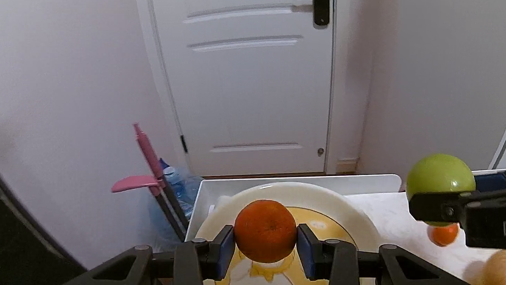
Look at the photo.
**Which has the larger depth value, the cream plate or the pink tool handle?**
pink tool handle

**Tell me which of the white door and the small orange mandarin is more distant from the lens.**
white door

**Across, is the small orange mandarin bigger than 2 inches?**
no

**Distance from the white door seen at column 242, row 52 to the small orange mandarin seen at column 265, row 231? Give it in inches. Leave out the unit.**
41.6

